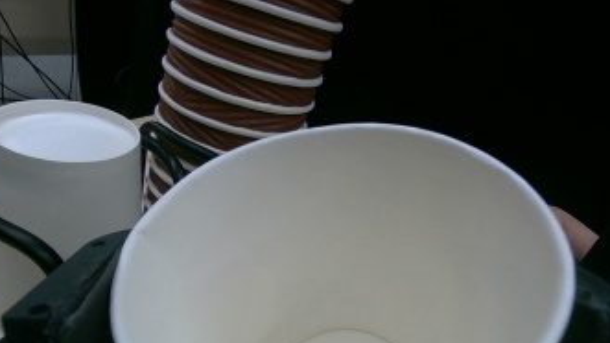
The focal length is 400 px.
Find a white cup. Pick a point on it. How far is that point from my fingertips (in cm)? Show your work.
Where the fingertips would meet: at (310, 242), depth ≈ 11.2 cm
White cup: at (343, 286), depth ≈ 10.8 cm
Forward = object depth - fingertip depth = 10.8 - 11.2 = -0.4 cm
Right of the fingertips ≈ 0.9 cm
Down from the fingertips ≈ 1.2 cm
Total distance = sqrt(forward^2 + right^2 + down^2) = sqrt((-0.4)^2 + 0.9^2 + 1.2^2) = 1.6 cm
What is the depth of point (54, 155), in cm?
13.5
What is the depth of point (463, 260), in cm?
8.0
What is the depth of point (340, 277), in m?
0.106
